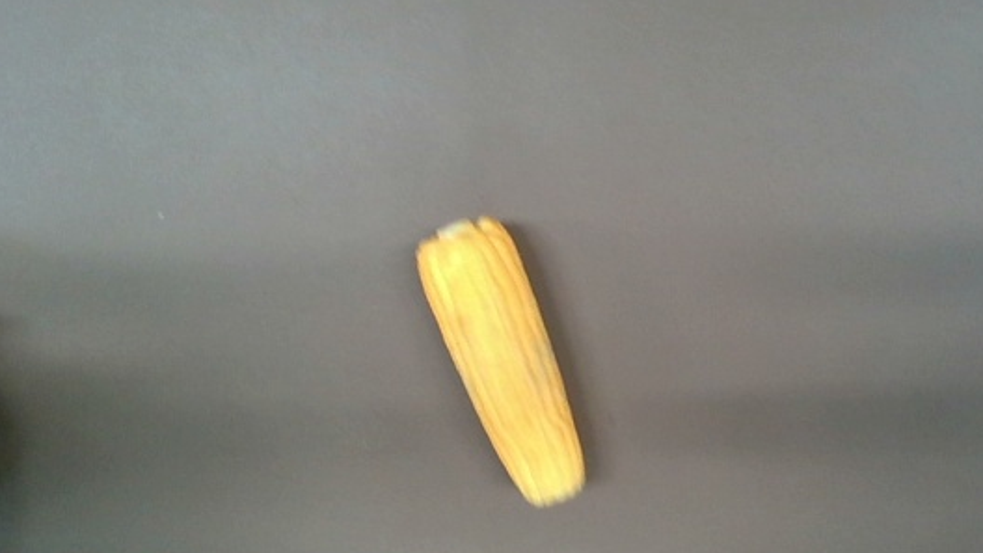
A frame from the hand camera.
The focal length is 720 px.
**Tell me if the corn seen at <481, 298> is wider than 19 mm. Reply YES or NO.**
YES

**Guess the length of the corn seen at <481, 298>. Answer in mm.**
157 mm

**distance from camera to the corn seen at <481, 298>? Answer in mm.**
352 mm

